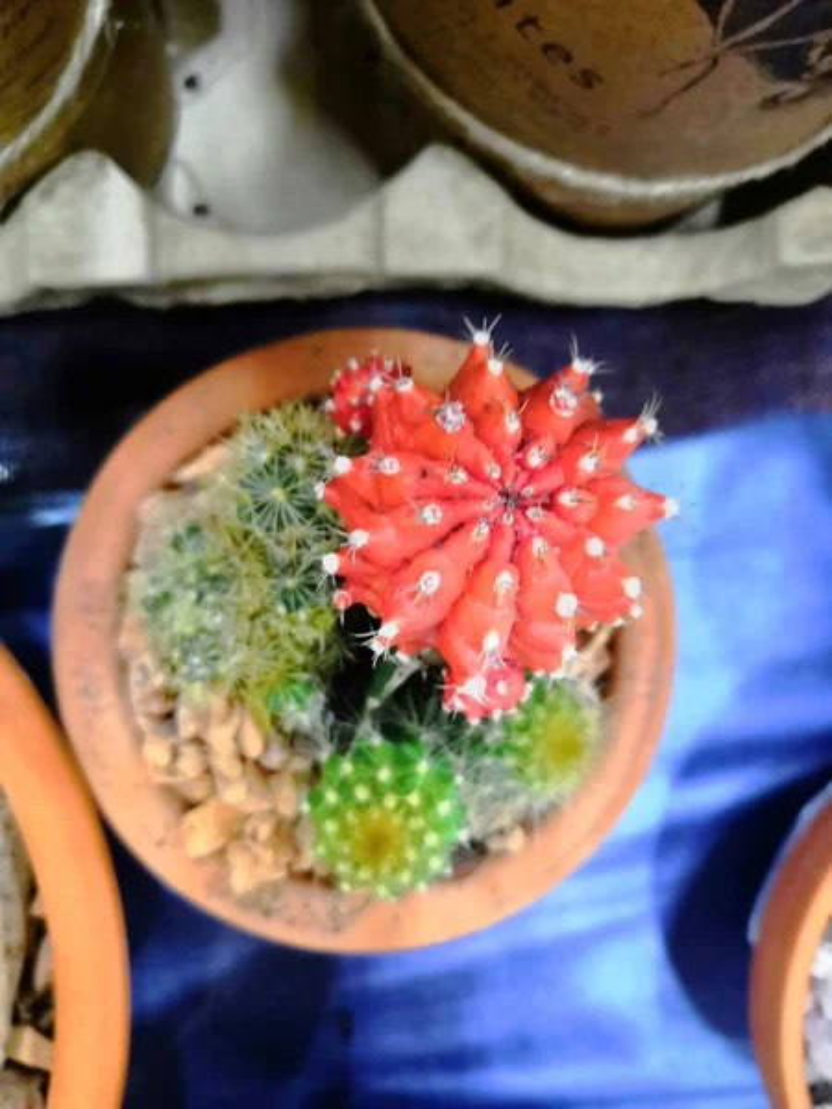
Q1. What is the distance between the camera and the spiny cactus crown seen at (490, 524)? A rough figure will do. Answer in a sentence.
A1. The z-distance from the camera to the spiny cactus crown seen at (490, 524) is 20 centimetres.

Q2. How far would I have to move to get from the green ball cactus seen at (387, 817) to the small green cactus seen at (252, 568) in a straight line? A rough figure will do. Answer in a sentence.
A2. The segment joining the green ball cactus seen at (387, 817) and the small green cactus seen at (252, 568) has a length of 4 centimetres.

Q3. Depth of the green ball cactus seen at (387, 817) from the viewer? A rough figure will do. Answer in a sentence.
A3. The distance between the lens and the green ball cactus seen at (387, 817) is 24 centimetres.

